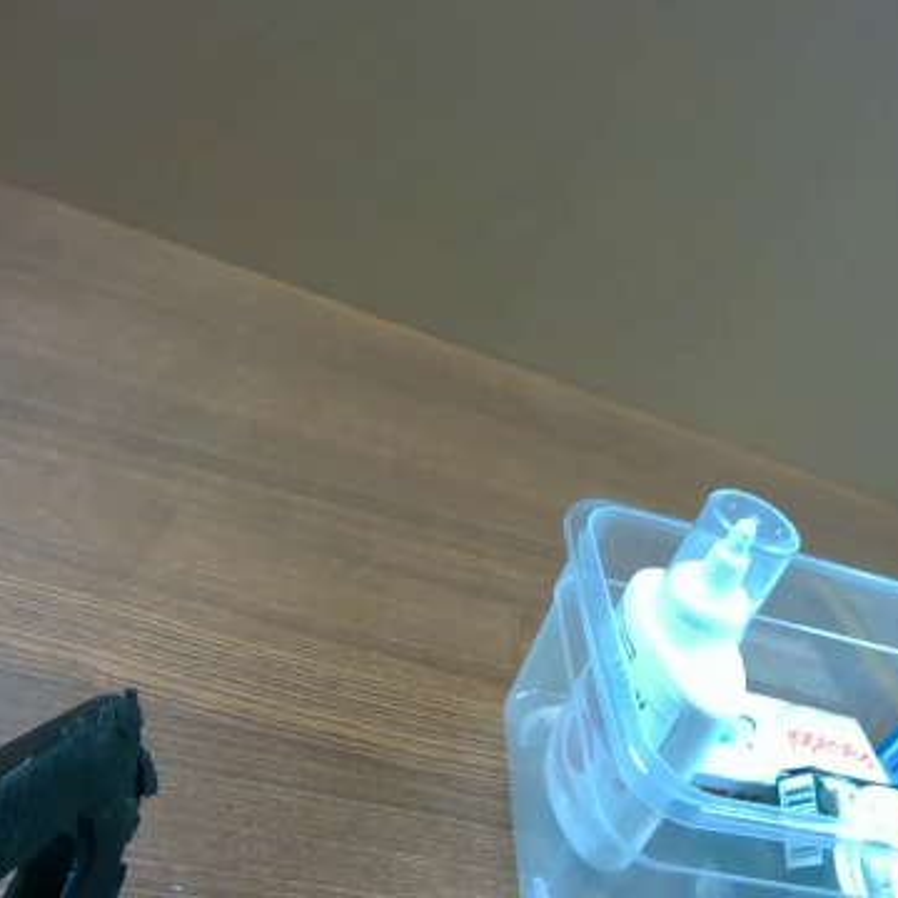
Operator: Which way should I jog the tool to line it up with the bottle at pixel (699, 634), left or right?
Robot: right
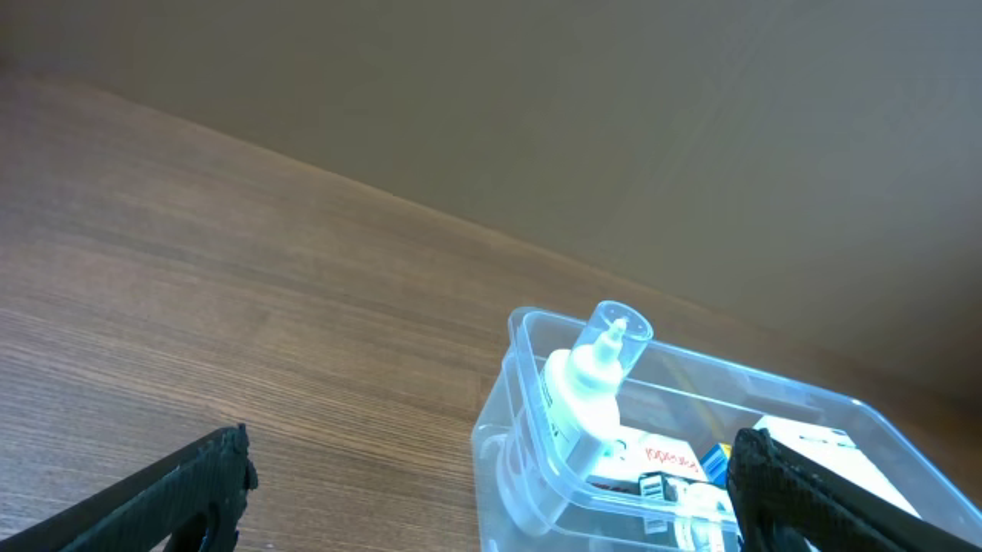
Operator: Which way should I jog the tool to line it up with the bottle at pixel (591, 390), left or right?
Robot: right
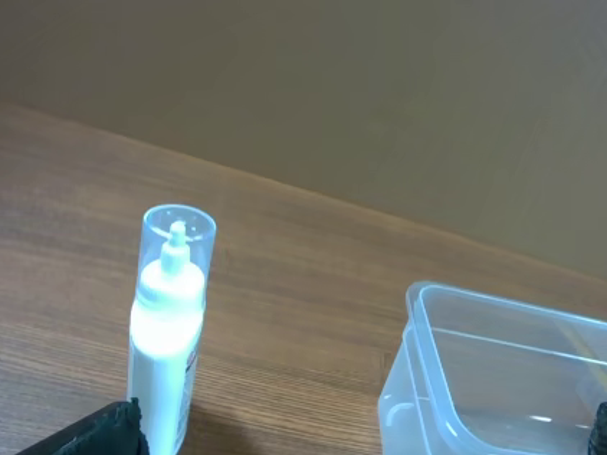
Operator: Which way should I jog the tool to line it up with the spray bottle, left or right?
Robot: left
